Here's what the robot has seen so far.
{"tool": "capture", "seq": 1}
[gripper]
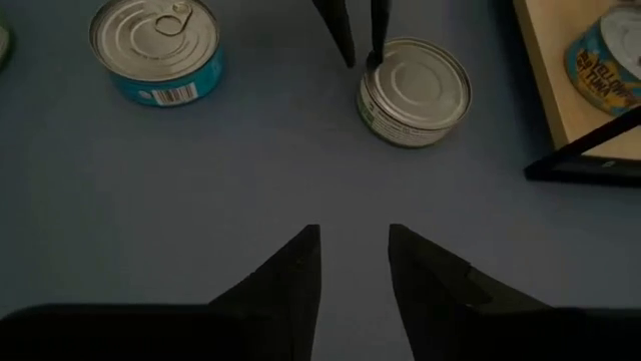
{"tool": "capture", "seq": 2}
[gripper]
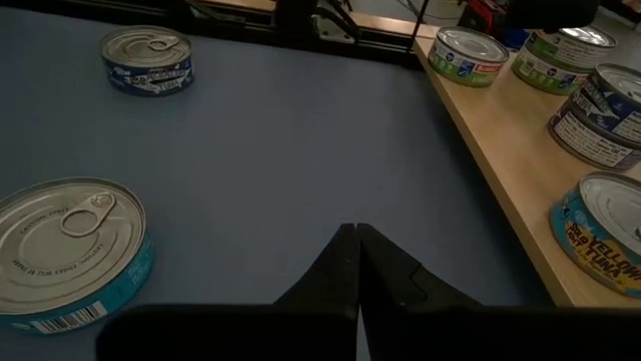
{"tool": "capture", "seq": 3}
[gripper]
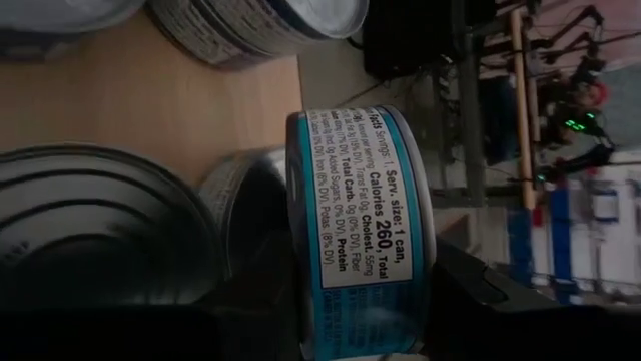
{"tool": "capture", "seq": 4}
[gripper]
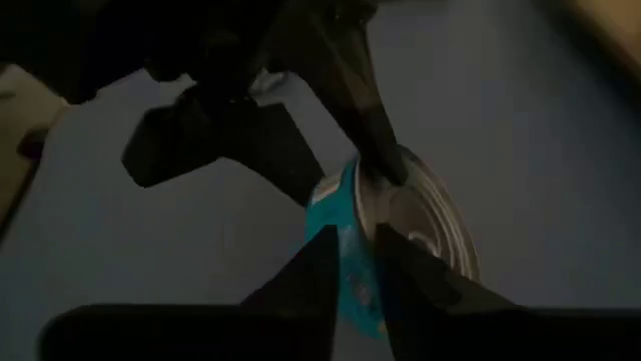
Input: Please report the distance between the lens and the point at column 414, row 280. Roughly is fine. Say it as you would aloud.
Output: seven centimetres
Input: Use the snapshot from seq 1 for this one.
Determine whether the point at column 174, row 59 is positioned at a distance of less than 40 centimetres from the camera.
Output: yes
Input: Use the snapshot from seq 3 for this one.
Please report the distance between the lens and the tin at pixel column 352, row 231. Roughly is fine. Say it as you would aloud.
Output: eight centimetres
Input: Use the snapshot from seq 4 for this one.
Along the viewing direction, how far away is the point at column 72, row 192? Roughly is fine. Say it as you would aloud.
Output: twenty-nine centimetres
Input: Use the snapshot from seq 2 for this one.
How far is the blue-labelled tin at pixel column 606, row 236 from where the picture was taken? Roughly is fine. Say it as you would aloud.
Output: twenty centimetres
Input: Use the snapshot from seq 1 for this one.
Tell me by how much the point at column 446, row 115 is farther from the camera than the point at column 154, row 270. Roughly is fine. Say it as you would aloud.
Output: four centimetres
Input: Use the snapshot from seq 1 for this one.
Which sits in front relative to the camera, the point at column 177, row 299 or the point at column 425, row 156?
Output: the point at column 177, row 299
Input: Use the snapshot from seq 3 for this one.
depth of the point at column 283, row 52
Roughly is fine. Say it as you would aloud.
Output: fifteen centimetres
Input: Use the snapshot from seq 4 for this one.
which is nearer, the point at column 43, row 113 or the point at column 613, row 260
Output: the point at column 613, row 260
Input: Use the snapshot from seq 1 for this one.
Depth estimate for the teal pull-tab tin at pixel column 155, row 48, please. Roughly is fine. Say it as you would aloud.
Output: twenty-three centimetres
